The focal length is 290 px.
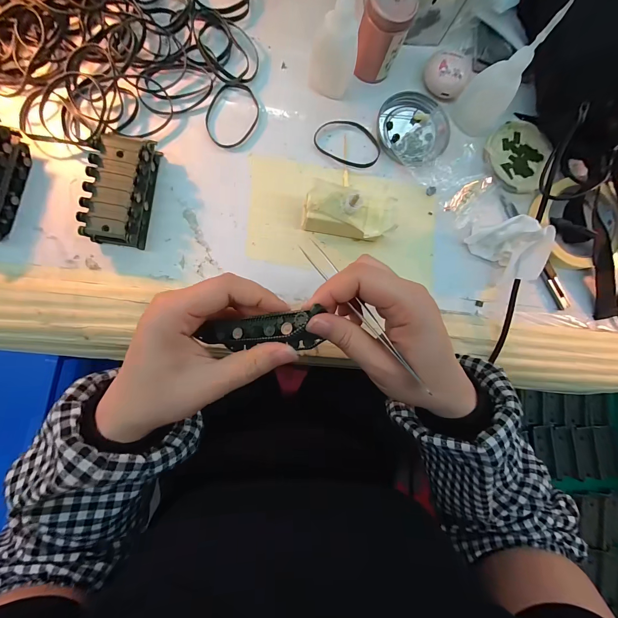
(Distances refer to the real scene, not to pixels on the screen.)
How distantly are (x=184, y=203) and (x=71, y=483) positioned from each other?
23.3cm

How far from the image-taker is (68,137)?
271mm

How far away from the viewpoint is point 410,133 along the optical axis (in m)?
0.312

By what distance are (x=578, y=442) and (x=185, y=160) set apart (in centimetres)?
78.9

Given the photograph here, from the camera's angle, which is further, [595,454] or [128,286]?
[595,454]

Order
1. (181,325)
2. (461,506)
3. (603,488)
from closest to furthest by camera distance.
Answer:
(181,325) → (461,506) → (603,488)

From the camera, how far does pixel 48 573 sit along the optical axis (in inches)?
8.24

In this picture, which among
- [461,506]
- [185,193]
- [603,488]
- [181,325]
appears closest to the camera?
[181,325]

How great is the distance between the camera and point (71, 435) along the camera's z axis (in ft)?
0.561

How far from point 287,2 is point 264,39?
0.053m

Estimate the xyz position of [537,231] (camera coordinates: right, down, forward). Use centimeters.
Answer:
(21.6, -7.3, 27.3)

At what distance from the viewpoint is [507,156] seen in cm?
32.7

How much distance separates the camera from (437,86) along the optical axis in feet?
1.020

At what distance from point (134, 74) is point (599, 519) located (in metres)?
0.975

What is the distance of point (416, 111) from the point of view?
31.5 cm

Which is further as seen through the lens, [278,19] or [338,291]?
[278,19]

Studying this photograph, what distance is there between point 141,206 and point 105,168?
0.039 m

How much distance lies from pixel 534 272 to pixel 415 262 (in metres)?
0.110

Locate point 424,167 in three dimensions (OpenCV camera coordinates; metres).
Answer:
(0.121, -0.149, 0.304)

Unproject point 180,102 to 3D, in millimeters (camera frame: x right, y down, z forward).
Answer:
(-127, -204, 286)

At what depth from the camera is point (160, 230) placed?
276 mm

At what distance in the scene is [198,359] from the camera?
0.174 metres

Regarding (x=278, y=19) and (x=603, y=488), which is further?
(x=603, y=488)
